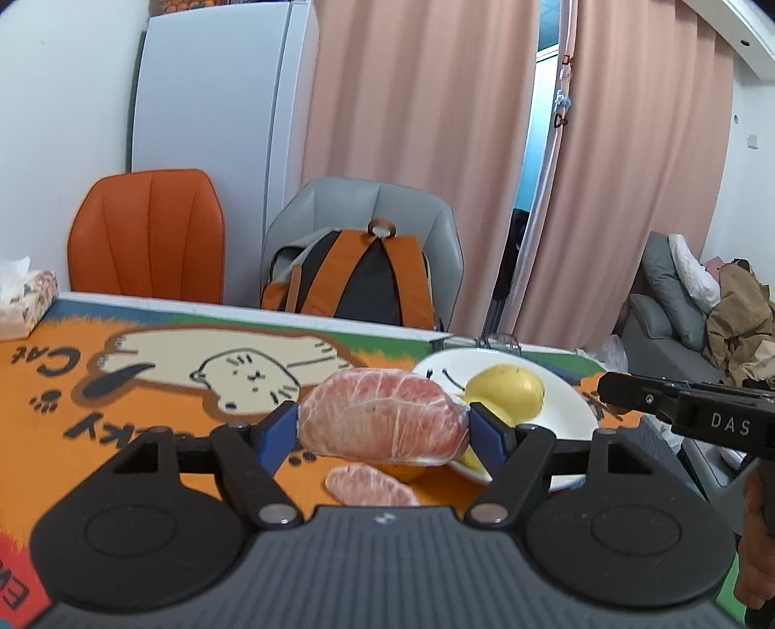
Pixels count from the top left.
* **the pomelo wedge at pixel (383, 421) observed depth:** 129 mm
